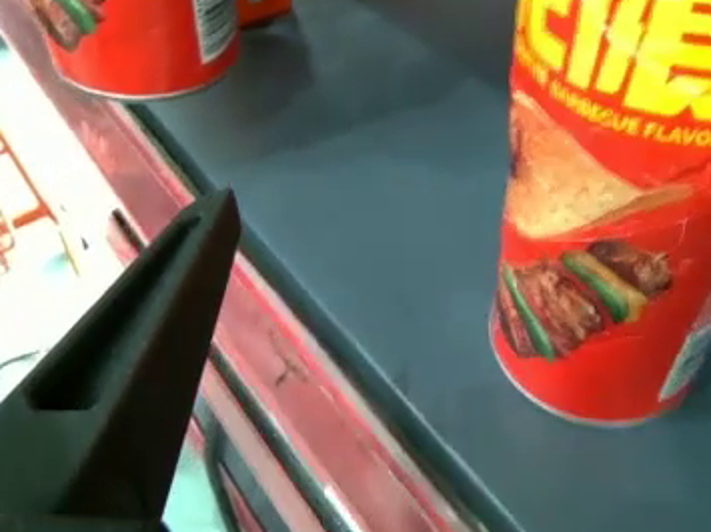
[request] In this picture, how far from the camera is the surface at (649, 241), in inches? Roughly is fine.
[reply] Depth: 5 in.
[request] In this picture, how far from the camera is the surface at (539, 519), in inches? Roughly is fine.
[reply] Depth: 7 in.
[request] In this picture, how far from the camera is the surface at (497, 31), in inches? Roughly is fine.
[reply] Depth: 13 in.
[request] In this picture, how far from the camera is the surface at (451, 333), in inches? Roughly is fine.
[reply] Depth: 8 in.
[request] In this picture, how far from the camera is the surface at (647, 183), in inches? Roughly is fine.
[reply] Depth: 5 in.
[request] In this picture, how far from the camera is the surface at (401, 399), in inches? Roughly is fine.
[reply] Depth: 8 in.
